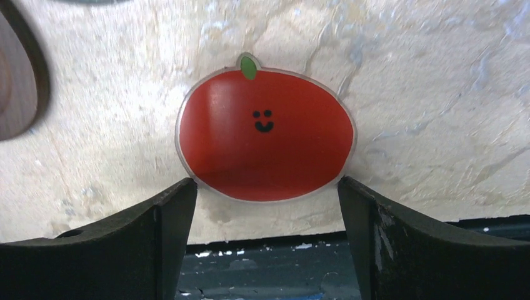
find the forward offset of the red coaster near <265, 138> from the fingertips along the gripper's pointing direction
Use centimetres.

Around 0.8 centimetres.

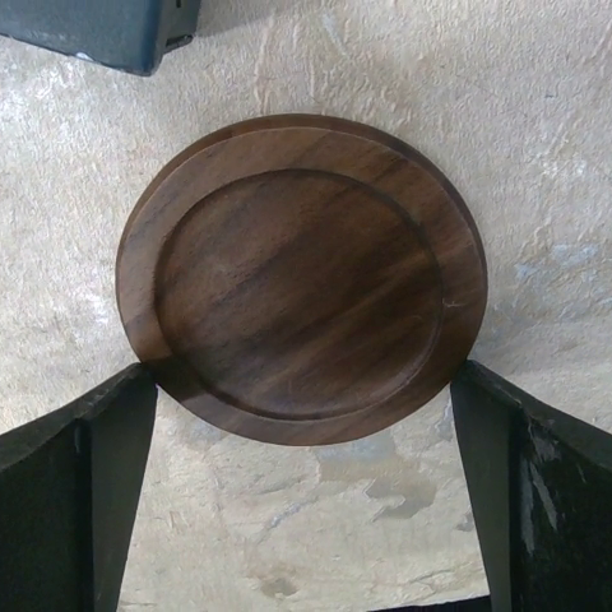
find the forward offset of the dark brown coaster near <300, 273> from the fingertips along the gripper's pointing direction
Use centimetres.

Around 0.7 centimetres.

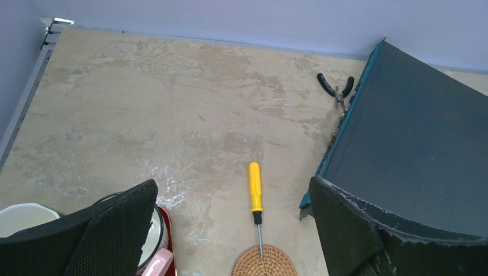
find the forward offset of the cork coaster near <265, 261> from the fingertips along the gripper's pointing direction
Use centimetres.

Around 3.0 centimetres.

